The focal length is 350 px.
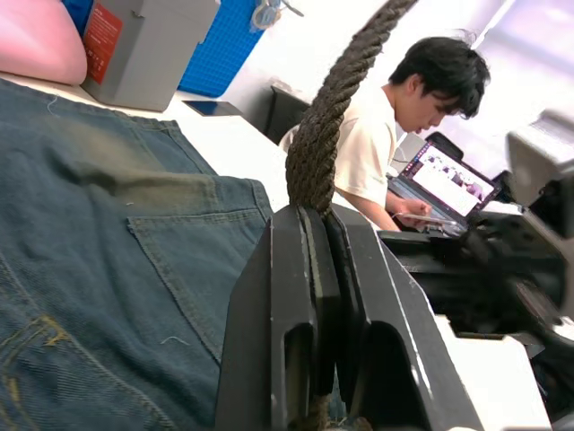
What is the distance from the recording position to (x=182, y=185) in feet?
1.22

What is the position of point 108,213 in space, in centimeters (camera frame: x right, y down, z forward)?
(-13.6, 0.1, 27.5)

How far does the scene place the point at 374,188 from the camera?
972 mm

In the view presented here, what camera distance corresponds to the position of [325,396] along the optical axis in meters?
0.07

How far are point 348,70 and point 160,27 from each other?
0.42 meters

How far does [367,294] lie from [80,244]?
0.750 feet

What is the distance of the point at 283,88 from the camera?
97.0cm

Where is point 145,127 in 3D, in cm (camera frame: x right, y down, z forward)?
(-17.4, -10.6, 44.8)

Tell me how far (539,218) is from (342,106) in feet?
0.38

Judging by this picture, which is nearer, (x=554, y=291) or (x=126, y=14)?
(x=554, y=291)

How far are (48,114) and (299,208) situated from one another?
0.36 metres

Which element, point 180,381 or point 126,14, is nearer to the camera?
point 180,381

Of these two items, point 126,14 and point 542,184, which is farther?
point 126,14

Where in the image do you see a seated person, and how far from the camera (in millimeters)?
(366,153), 966 millimeters

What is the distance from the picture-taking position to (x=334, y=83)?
8.9cm

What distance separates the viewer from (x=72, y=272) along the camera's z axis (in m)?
0.21

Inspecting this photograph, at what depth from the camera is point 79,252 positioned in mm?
229

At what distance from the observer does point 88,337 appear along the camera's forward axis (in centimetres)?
18.6
